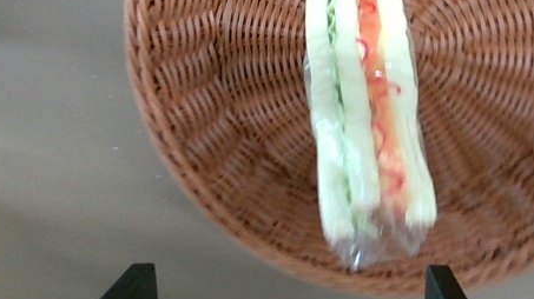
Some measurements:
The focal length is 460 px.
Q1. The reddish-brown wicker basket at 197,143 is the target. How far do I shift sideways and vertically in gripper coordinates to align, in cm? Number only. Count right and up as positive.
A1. (-6.6, 2.2)

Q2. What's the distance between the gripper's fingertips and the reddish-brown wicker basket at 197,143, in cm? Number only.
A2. 13.7

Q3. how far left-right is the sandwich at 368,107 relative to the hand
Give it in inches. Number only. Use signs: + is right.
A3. 1.2

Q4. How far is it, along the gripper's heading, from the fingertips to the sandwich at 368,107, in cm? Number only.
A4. 4.9

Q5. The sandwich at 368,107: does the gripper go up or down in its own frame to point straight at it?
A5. up

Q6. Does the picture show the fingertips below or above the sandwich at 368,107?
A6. below

